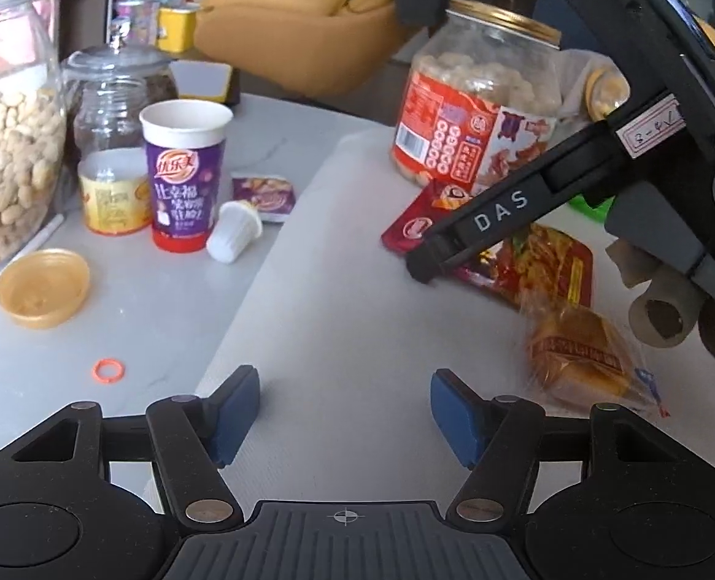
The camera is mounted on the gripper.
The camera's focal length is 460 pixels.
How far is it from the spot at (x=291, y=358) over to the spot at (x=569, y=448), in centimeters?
11.5 centimetres
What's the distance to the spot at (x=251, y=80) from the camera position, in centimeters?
148.2 centimetres
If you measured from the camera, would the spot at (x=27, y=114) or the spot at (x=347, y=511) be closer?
the spot at (x=347, y=511)
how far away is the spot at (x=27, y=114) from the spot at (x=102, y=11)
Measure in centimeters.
212.8 centimetres
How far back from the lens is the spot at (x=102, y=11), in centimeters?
179.0 centimetres
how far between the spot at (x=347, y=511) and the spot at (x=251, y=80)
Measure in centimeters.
165.9 centimetres
